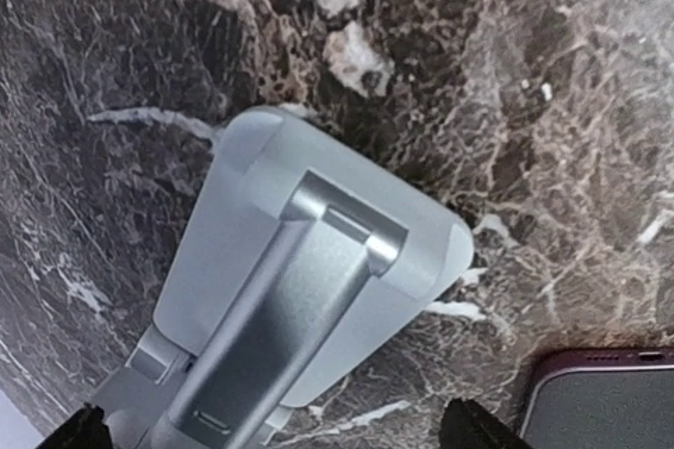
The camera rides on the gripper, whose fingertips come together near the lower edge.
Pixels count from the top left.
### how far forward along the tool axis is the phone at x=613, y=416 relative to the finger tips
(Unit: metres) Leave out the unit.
0.012

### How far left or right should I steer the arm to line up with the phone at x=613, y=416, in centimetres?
right: 11.0

